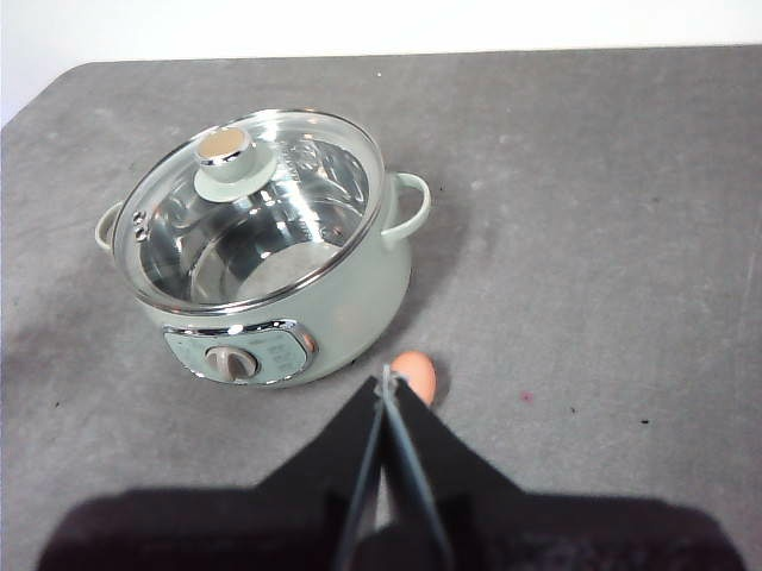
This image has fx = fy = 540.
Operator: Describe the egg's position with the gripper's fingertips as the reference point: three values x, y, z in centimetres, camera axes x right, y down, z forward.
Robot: 2.1, 4.7, 30.2
